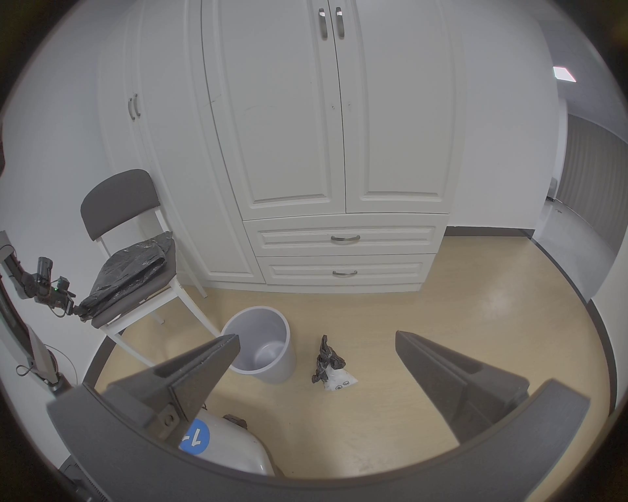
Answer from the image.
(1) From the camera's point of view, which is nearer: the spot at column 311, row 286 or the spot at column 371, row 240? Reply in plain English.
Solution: Of the spot at column 311, row 286 and the spot at column 371, row 240, the shallower in depth is the spot at column 371, row 240.
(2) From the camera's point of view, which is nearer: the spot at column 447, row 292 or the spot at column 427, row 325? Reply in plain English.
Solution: Of the spot at column 447, row 292 and the spot at column 427, row 325, the shallower in depth is the spot at column 427, row 325.
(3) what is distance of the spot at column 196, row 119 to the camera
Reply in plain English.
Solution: The spot at column 196, row 119 lies at roughly 40.6cm from the camera.
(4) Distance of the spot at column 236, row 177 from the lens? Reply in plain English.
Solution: In camera coordinates, the spot at column 236, row 177 has a depth of 53.3cm.
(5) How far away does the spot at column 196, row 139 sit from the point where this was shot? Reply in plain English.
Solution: The distance between the lens and the spot at column 196, row 139 is 44.9cm.
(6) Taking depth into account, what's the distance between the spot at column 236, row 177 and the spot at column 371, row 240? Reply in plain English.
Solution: Between the spot at column 236, row 177 and the spot at column 371, row 240, the distance is 54.7cm.
